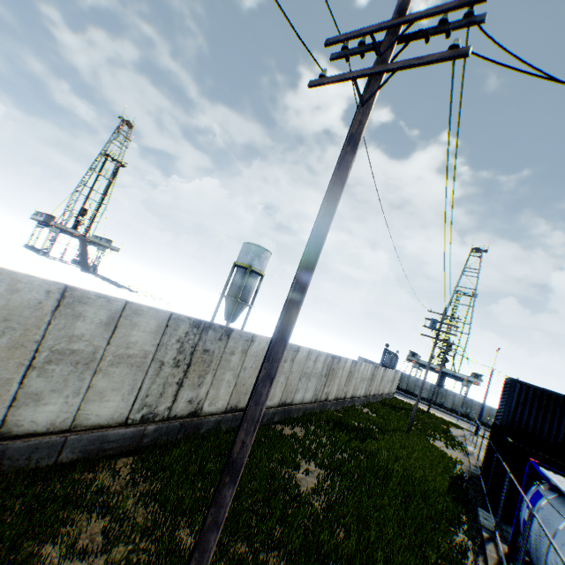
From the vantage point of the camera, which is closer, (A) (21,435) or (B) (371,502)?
(A) (21,435)

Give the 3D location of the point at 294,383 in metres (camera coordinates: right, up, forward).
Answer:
(0.58, -4.93, 13.78)

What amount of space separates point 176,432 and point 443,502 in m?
9.89

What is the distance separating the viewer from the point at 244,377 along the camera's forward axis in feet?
34.2

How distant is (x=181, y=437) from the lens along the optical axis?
852 cm

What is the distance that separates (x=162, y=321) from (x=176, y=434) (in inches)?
145

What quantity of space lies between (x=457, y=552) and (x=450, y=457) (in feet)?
39.3

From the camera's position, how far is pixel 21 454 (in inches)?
210

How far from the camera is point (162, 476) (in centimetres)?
680

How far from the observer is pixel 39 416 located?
17.9 ft

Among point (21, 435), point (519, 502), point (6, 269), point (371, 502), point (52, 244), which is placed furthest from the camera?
point (52, 244)

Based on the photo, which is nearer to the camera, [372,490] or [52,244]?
[372,490]

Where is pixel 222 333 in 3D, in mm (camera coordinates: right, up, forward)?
(-1902, -1620, 9016)

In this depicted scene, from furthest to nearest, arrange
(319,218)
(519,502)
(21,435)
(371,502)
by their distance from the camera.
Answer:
(519,502), (371,502), (21,435), (319,218)

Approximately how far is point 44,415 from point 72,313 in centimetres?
206

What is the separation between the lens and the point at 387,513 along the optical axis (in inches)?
335

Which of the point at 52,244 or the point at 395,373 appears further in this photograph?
the point at 52,244

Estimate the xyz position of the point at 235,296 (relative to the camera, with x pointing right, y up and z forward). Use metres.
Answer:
(-6.06, -1.76, 36.25)

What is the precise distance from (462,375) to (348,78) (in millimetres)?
64642

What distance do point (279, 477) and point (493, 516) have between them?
10.1 m

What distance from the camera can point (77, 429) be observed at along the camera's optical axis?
6086 millimetres

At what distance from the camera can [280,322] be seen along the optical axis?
3752 mm

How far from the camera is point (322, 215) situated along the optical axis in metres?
3.91
